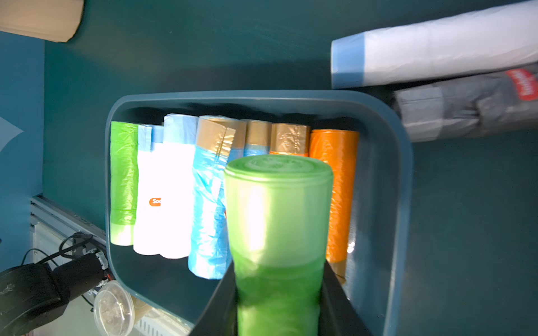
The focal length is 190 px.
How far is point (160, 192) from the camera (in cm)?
22.0
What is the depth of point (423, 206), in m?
0.194
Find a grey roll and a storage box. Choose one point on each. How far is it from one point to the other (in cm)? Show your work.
Grey roll: pixel (465, 107), depth ≈ 14.5 cm
Storage box: pixel (398, 174), depth ≈ 14.3 cm
Gap across the image ≈ 7.2 cm
Depth gap = 14.5 − 14.3 = 0.2 cm
Straight-line distance = √(gap across the image² + depth gap²) = √(7.2² + 0.2²) = 7.2 cm
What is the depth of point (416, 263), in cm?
20.0
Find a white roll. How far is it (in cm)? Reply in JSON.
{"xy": [436, 55], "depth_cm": 15.6}
